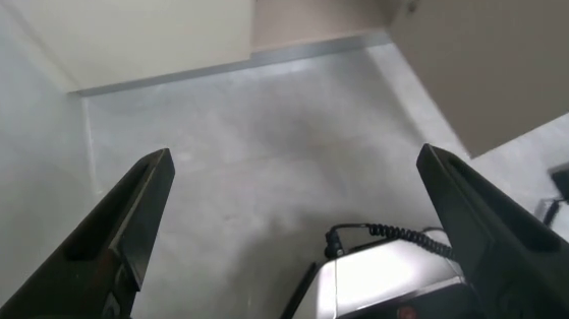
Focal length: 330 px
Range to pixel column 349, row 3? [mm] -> 874 mm
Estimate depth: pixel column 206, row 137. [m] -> 0.859 m
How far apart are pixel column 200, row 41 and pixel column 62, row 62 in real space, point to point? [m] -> 0.273 m
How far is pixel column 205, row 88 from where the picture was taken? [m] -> 0.905 m
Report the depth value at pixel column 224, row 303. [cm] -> 72.2 cm
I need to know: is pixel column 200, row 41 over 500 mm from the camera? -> Yes
